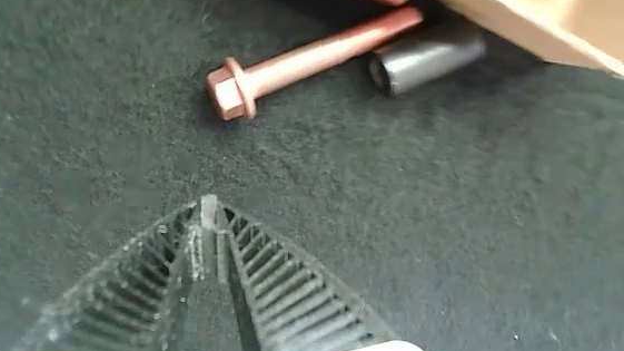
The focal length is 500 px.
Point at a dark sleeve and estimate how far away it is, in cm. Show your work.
Position in the image: (429, 58)
Edge pixels: (371, 78), (479, 30)
Span in the image = sqrt((479 - 371)^2 + (78 - 30)^2) = 118 px
Physical span ≈ 4.1 cm
Distance = focal length * physical span / span in the image = 500 * 4.1 / 118 = 17.4 cm
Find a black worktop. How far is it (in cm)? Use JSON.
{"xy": [46, 52], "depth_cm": 15.2}
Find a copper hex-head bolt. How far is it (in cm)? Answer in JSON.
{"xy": [313, 61], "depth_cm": 16.3}
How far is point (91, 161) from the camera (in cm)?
16.1
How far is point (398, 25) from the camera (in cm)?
17.0
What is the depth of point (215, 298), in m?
0.184
